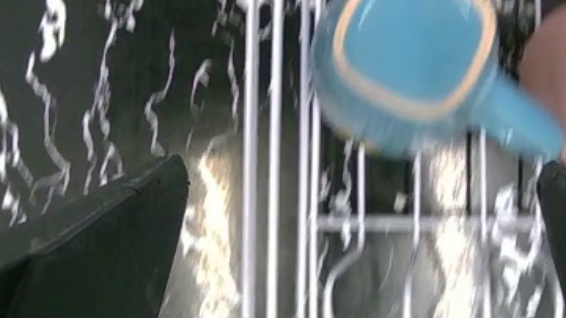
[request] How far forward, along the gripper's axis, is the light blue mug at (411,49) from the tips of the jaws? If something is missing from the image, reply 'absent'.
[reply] About 6.1 centimeters
